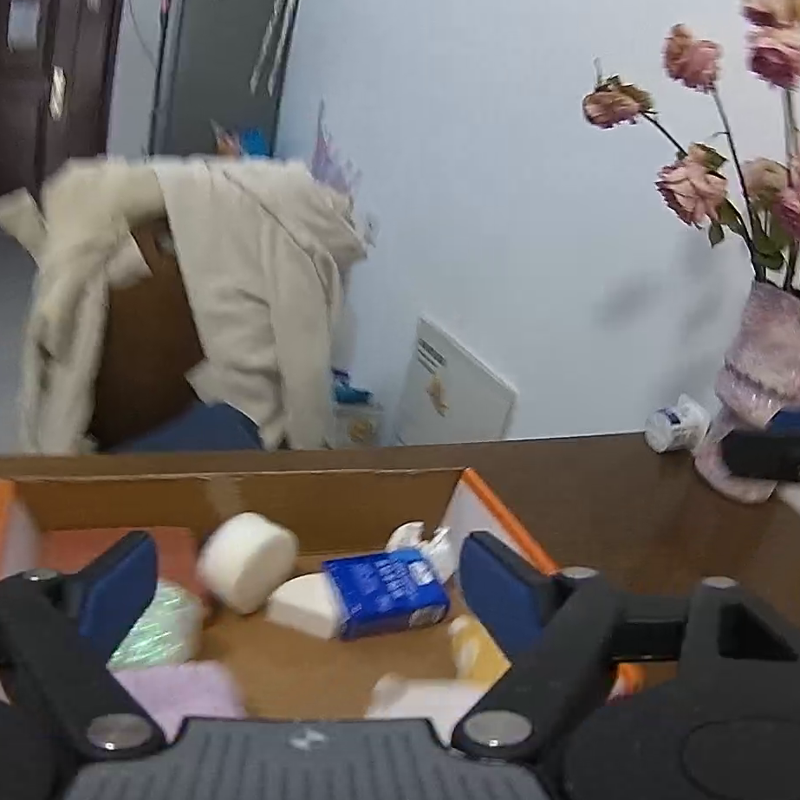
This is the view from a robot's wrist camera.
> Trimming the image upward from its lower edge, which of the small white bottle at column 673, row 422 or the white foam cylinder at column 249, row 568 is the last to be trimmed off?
the small white bottle
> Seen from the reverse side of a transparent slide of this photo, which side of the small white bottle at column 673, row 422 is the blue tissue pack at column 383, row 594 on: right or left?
right
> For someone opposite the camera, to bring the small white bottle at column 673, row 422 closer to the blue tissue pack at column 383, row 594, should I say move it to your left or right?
right
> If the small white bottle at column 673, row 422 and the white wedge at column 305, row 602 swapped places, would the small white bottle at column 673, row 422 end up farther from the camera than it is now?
no
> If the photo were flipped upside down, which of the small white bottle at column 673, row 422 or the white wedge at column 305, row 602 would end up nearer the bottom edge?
the small white bottle
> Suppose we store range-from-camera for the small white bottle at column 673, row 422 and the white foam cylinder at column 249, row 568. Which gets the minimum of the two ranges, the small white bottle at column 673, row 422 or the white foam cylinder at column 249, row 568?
the white foam cylinder
